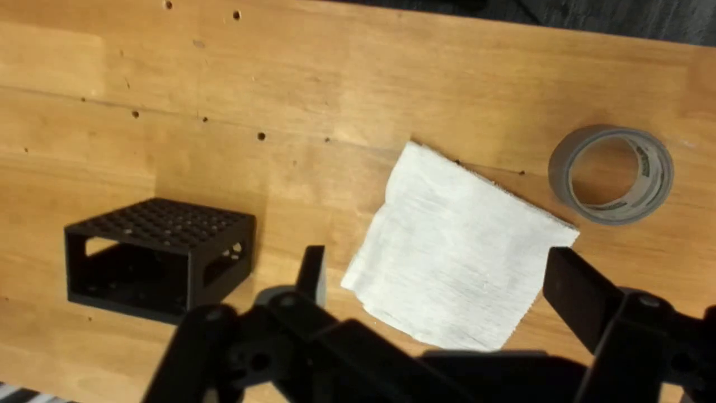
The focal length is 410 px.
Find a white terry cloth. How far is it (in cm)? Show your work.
Position in the image: (443, 277)
Edge pixels: (373, 217), (532, 302)
Span in the image = sqrt((532 - 373)^2 + (302 - 217)^2) = 180 px
Physical span ≈ 19.7 cm
Depth = focal length * physical span / span in the image = 410 * 19.7 / 180 = 44.9 cm
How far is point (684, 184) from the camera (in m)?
0.413
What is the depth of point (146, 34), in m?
0.466
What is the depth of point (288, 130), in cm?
46.6
